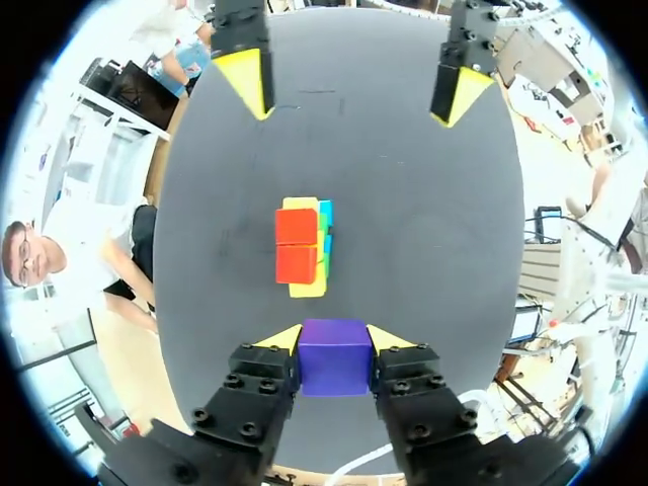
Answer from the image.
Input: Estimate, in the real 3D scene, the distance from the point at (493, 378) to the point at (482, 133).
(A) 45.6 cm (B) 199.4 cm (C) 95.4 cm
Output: A
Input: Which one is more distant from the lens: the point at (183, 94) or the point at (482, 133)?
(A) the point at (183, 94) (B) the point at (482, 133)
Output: A
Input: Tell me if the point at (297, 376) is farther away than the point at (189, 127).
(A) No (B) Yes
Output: A
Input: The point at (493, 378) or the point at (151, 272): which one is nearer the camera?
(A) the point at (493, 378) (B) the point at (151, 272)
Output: A
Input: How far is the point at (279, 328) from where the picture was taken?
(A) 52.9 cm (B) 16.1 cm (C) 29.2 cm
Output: C
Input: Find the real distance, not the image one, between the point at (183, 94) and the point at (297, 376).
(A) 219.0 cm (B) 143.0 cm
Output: A
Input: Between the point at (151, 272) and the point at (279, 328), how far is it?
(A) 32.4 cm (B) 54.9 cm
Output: B
